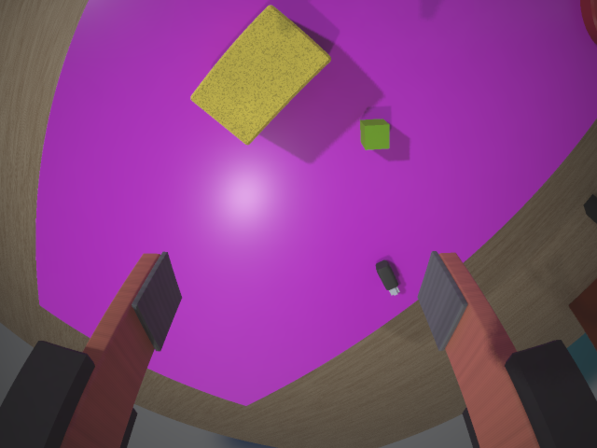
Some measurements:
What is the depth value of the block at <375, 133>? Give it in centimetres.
22.9
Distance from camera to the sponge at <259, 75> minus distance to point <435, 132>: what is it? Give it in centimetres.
-5.9
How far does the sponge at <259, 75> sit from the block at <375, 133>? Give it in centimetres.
10.5
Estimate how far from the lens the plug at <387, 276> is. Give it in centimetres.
32.7
